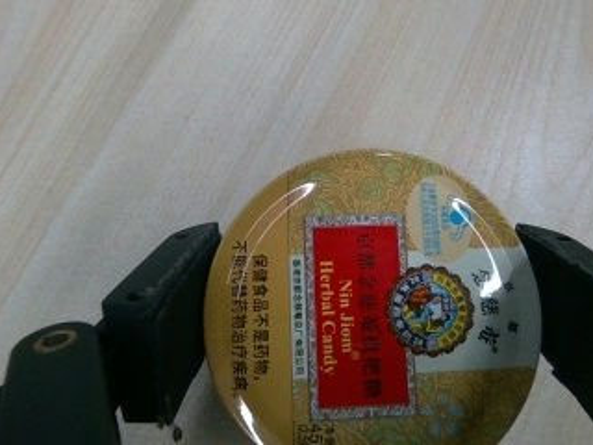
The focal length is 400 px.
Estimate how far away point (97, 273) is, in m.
0.106
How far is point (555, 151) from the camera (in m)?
0.117
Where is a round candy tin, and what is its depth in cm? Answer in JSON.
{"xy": [371, 306], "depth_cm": 7.2}
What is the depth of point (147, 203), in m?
0.110
